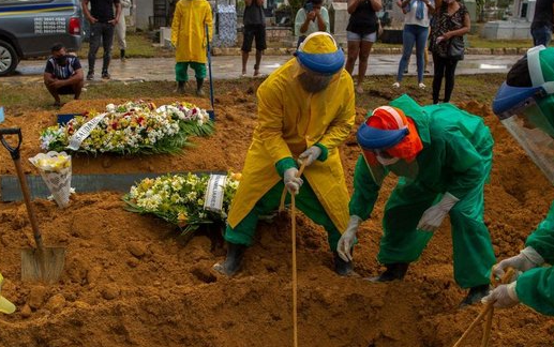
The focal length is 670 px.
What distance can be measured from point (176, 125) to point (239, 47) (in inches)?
527

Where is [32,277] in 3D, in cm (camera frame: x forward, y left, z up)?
(446, 168, -72)

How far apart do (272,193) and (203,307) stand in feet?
2.95

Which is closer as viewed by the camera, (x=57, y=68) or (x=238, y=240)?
(x=238, y=240)

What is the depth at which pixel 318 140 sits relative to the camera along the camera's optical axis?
172 inches

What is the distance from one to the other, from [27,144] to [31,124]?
1015mm

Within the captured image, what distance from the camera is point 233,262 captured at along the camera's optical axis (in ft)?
15.0

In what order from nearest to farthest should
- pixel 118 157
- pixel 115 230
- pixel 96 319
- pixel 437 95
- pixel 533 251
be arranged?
pixel 533 251 < pixel 96 319 < pixel 115 230 < pixel 118 157 < pixel 437 95

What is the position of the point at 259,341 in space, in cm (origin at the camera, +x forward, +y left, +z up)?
(402, 11, -102)

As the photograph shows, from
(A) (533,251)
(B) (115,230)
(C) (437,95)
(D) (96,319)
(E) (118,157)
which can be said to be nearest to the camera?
(A) (533,251)

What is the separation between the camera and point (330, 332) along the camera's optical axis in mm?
4053

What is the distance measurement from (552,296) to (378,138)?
4.32 feet

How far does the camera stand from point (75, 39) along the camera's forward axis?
12.4 m

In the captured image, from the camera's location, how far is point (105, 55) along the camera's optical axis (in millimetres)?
11866

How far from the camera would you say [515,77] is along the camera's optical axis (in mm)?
2422

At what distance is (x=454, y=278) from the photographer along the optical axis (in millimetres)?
4132

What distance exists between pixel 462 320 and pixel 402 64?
24.1 feet

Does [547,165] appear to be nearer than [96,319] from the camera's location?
No

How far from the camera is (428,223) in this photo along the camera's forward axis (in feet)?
12.5

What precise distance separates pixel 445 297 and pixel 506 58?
15155mm

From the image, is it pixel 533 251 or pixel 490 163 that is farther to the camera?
pixel 490 163

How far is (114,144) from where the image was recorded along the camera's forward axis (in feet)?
19.8

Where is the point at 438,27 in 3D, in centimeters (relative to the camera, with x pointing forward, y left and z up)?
(906, -212, 192)
